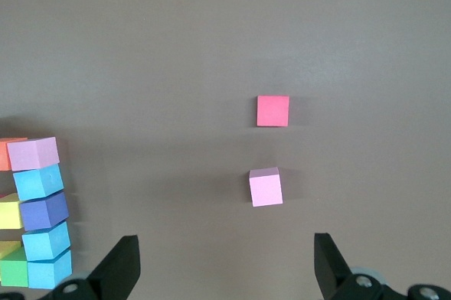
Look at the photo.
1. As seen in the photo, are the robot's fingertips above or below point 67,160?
below
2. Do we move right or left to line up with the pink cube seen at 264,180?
right
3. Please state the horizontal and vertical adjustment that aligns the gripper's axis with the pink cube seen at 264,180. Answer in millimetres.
right 50 and down 86
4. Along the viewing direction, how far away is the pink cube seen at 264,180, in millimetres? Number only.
588
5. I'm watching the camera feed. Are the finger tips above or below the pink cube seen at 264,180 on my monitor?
below
